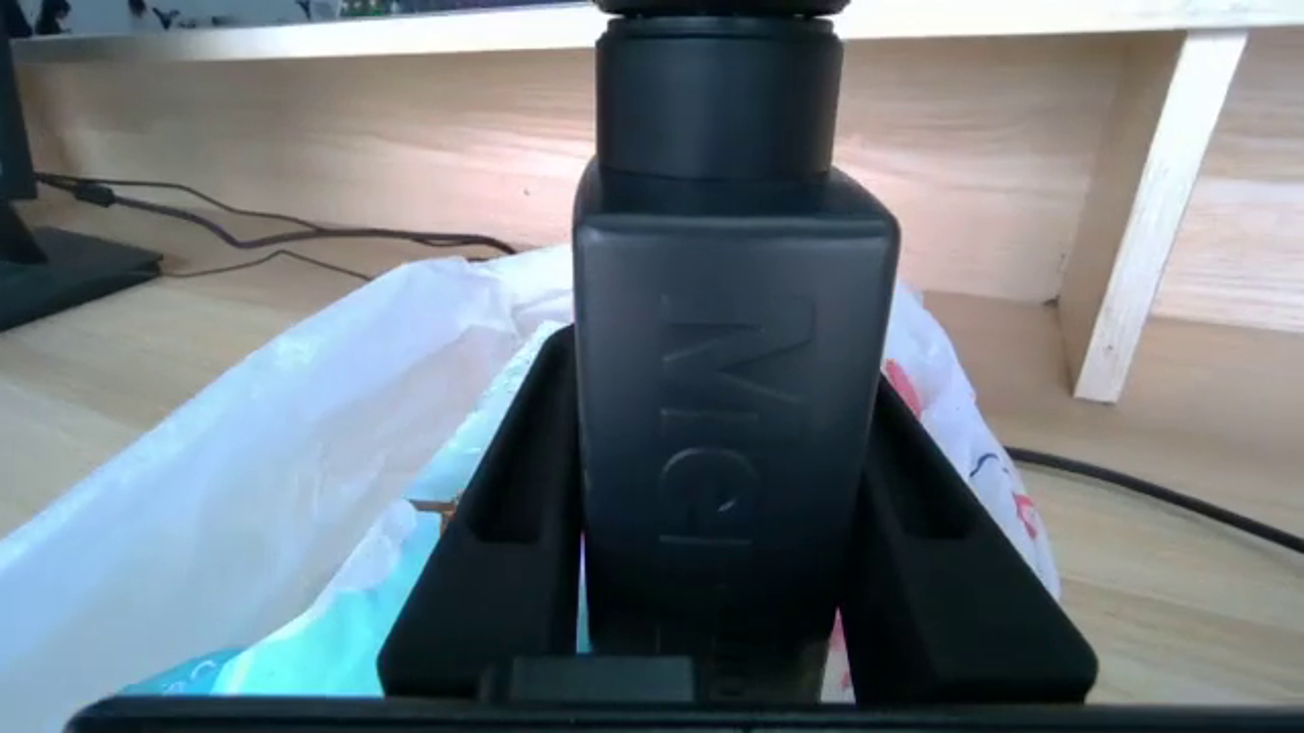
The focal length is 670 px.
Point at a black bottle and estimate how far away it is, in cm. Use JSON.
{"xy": [736, 243], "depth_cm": 6.6}
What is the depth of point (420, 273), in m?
0.232
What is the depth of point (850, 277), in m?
0.067
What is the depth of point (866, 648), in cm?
8.3
